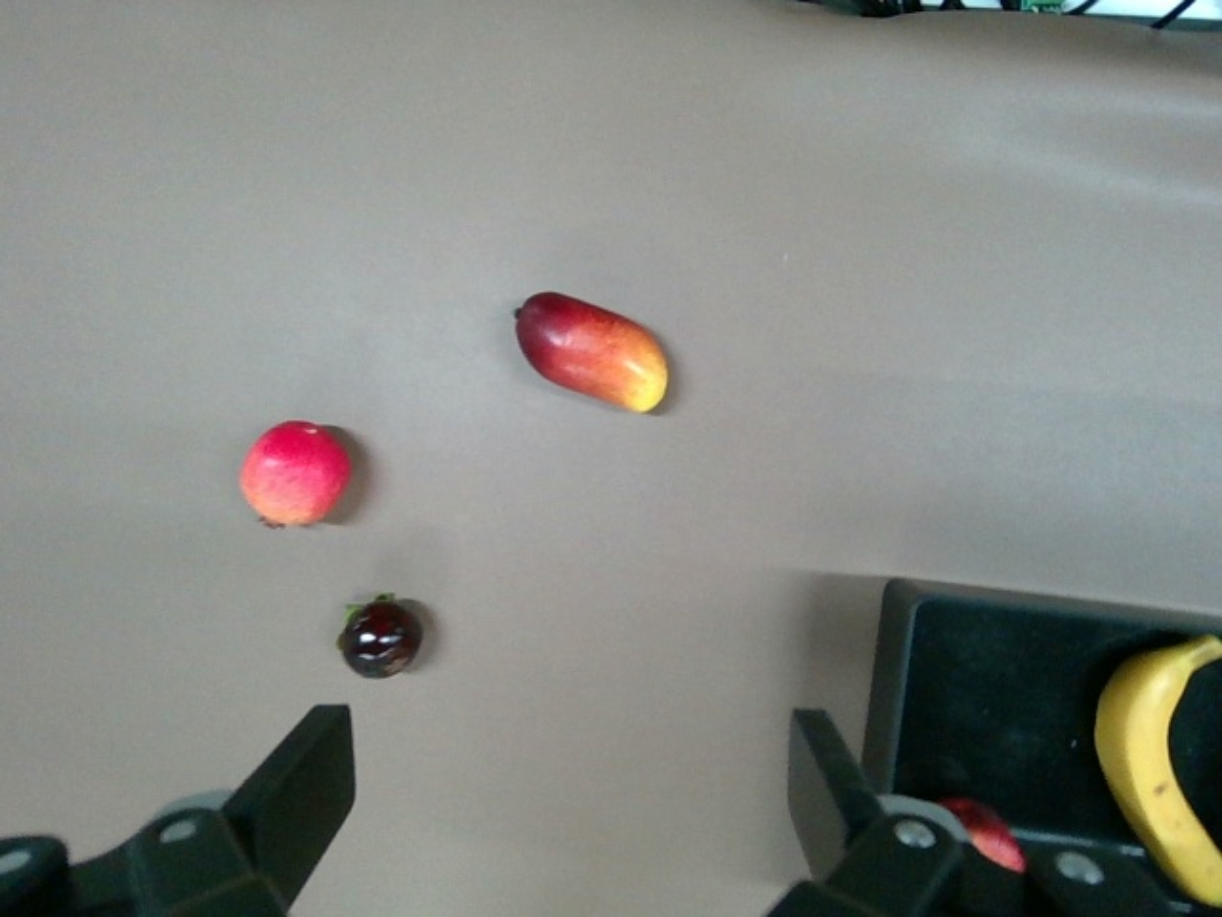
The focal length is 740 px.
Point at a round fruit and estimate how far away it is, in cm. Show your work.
Position in the image: (294, 474)
Edges: (257, 513), (334, 436)
Span in pixels = √((334 - 257)² + (513 - 436)²) = 109 px
True span ≈ 8.0 cm
Distance from the camera = focal length · true span / span in pixels = 740 · 8.0 / 109 = 54.3 cm
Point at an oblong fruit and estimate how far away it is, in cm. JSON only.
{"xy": [590, 354], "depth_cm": 52.3}
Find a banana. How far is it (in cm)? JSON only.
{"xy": [1154, 755], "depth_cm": 50.1}
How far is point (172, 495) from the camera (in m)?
0.625
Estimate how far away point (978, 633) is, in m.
0.552
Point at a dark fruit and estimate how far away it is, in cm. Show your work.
Position in the image: (379, 639)
Edges: (343, 658), (417, 621)
Span in pixels = √((417 - 343)² + (658 - 621)²) = 83 px
True span ≈ 6.0 cm
Distance from the camera = focal length · true span / span in pixels = 740 · 6.0 / 83 = 53.5 cm
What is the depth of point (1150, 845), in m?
0.514
